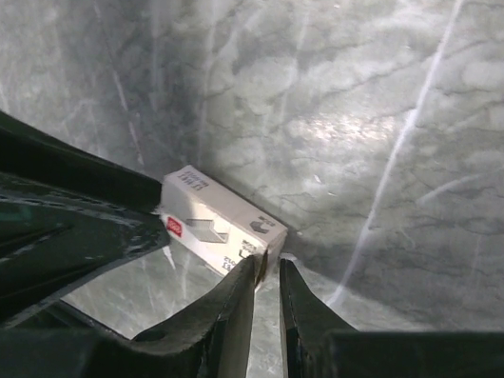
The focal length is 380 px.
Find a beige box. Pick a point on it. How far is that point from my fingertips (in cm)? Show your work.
Where the fingertips would meet: pixel (266, 266), depth ≈ 14.9 cm
Beige box: pixel (210, 219), depth ≈ 15.1 cm
Ahead = object depth - fingertip depth = 15.1 - 14.9 = 0.2 cm
Right of the fingertips ≈ -2.3 cm
Down from the fingertips ≈ -1.9 cm
Distance = √(ahead² + right² + down²) = √(0.2² + (-2.3)² + (-1.9)²) = 3.0 cm
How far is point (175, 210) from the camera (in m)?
0.16
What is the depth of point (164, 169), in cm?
18.2
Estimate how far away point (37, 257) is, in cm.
13.4
